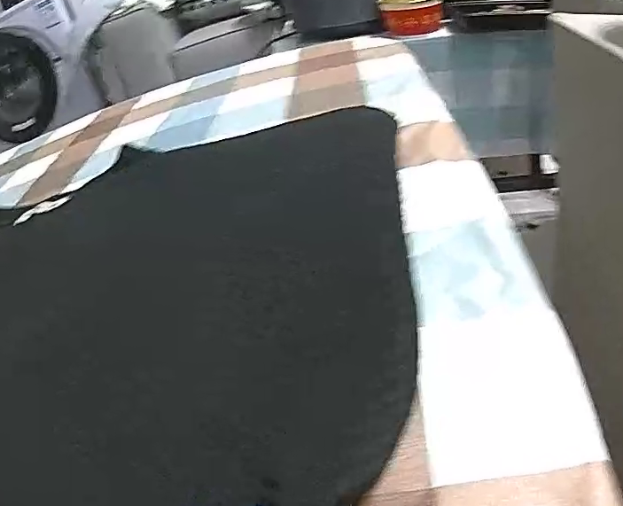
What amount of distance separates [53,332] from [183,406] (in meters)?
0.100

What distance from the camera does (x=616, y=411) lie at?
40.4cm

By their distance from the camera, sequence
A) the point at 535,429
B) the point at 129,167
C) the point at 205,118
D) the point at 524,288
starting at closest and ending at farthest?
1. the point at 535,429
2. the point at 524,288
3. the point at 129,167
4. the point at 205,118

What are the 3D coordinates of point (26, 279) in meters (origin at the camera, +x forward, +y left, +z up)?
(0.298, 0.170, -0.009)

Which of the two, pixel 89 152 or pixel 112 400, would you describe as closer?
pixel 112 400

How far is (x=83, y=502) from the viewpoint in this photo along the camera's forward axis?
0.153m

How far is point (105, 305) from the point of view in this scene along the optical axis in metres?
0.248

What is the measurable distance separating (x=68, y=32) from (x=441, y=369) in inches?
89.62

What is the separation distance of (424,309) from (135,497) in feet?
0.432

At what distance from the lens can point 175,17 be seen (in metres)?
1.886

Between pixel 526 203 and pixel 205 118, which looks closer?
pixel 205 118

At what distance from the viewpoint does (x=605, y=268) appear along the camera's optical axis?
401 mm

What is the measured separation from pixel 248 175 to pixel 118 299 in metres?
0.119

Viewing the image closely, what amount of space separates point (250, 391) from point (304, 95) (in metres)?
0.380

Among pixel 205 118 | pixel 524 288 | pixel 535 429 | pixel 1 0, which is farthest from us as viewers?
pixel 1 0

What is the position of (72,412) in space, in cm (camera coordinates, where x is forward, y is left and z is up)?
(19.0, 9.3, -5.8)

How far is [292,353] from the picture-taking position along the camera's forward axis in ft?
0.637

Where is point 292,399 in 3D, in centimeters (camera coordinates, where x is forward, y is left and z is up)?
(17.5, 0.6, -4.8)

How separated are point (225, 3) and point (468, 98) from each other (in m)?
1.189

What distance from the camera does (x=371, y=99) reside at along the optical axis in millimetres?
450

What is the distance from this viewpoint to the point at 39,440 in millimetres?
181

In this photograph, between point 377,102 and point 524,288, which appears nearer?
point 524,288

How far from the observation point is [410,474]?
0.155 metres
